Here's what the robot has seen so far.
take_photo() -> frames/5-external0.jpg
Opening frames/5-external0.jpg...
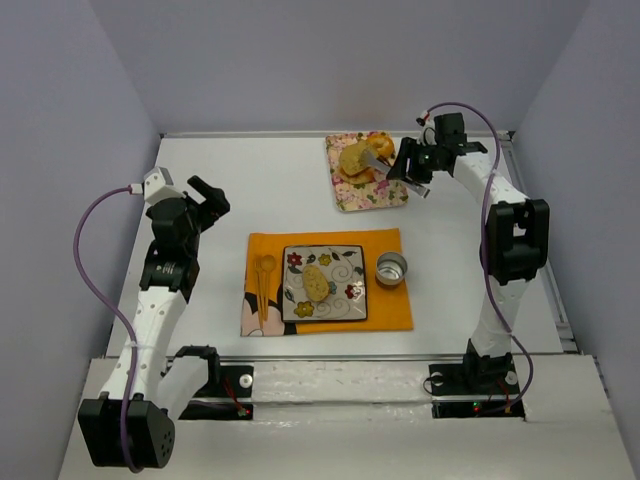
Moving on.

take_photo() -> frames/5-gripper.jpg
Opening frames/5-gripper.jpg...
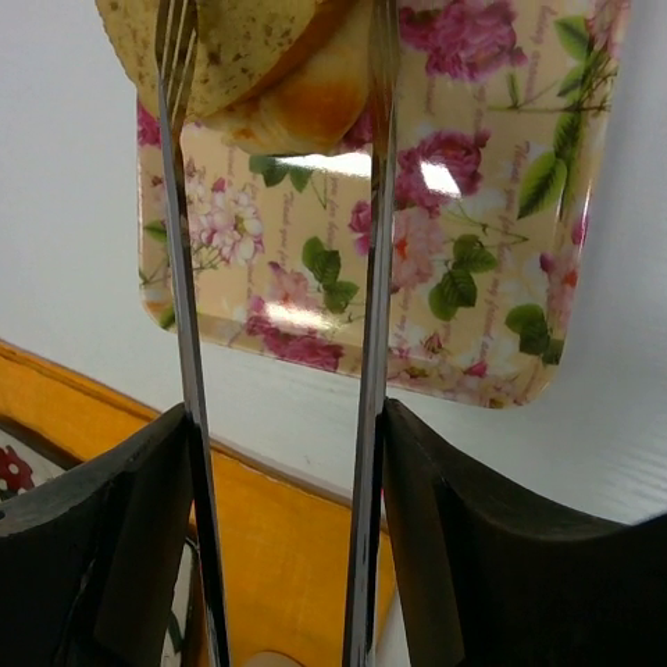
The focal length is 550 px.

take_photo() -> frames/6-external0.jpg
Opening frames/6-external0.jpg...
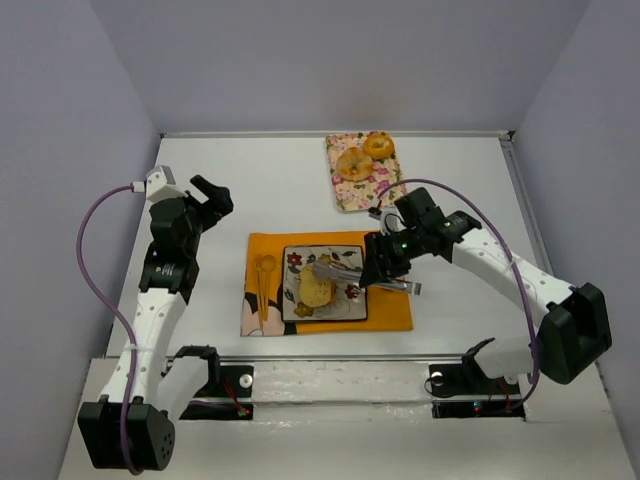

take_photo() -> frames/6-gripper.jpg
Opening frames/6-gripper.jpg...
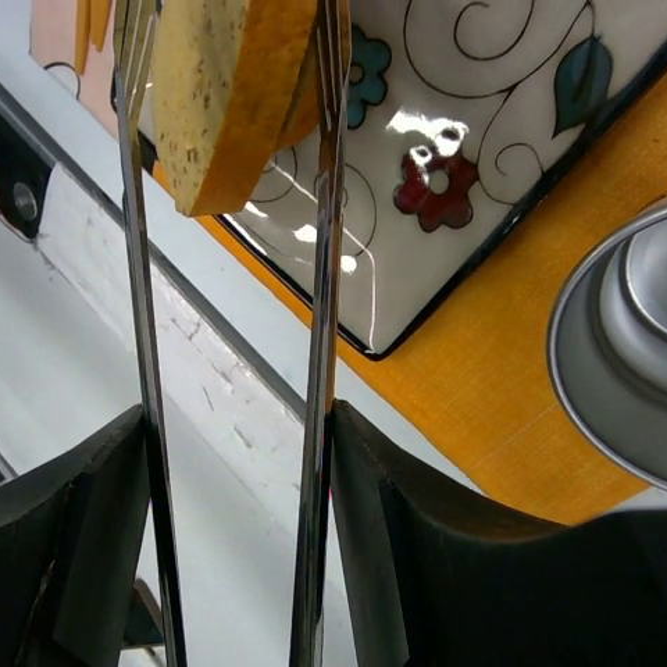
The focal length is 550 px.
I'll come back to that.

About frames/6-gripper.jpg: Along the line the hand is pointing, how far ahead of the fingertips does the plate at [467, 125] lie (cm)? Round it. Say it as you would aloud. Eleven centimetres
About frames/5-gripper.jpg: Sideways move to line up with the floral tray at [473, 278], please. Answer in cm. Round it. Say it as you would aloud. Right: seven centimetres
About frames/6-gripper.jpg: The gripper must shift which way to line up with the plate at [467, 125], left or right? Right
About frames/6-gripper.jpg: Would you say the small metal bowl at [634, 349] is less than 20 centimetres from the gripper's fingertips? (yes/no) Yes
